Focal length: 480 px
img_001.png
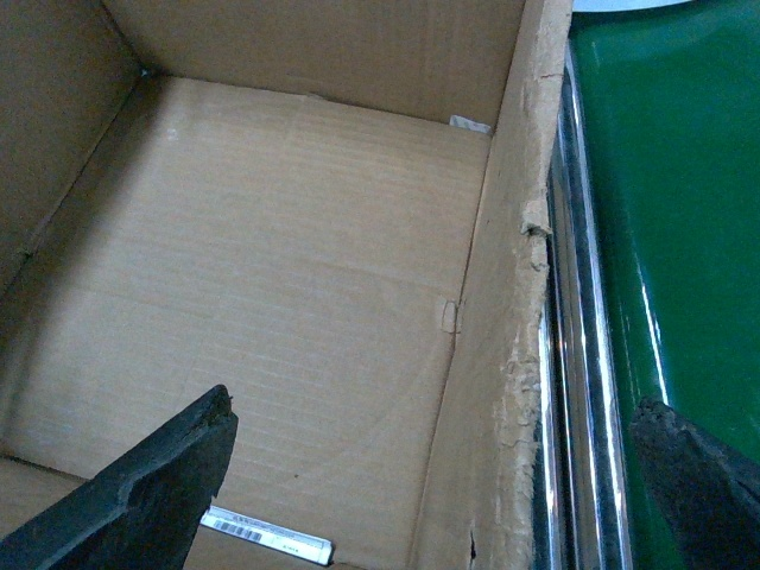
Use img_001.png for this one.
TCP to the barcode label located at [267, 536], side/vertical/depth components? Left by 7.3 centimeters; down by 16.6 centimeters; forward by 7.6 centimeters.
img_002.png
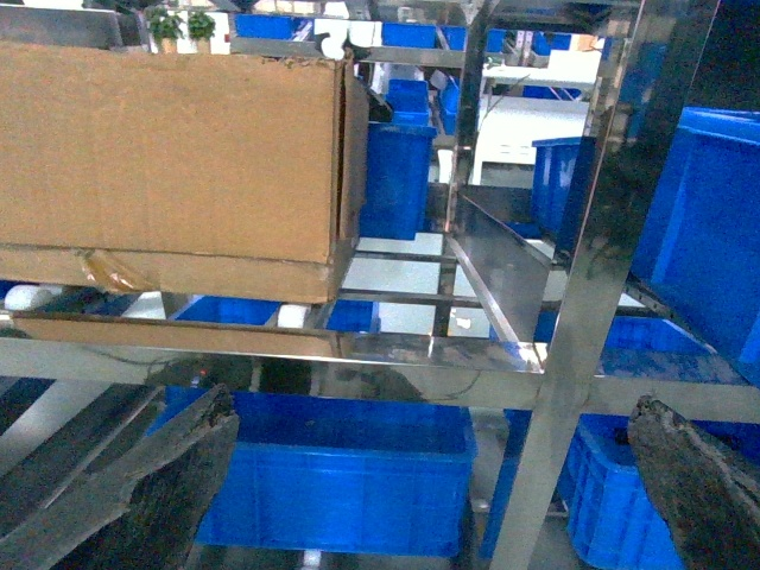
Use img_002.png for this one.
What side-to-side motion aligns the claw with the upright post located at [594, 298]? Right by 12.6 centimeters.
